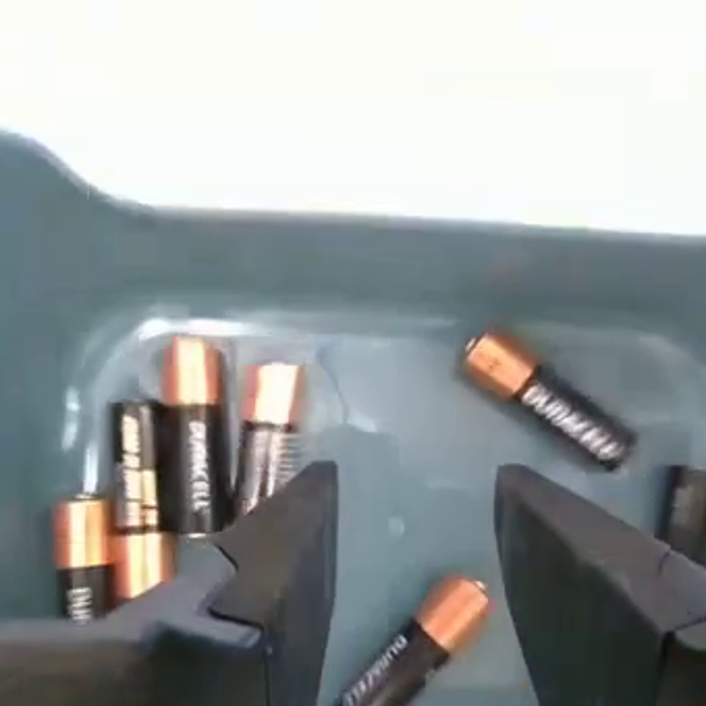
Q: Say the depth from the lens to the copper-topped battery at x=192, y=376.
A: Roughly 17.0 centimetres from the viewpoint.
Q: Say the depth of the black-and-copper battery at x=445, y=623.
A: Roughly 16.7 centimetres from the viewpoint.
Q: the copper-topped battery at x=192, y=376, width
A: It's about 1.4 centimetres across.
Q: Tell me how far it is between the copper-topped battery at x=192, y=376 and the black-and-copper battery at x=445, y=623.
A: It's about 8.9 centimetres.
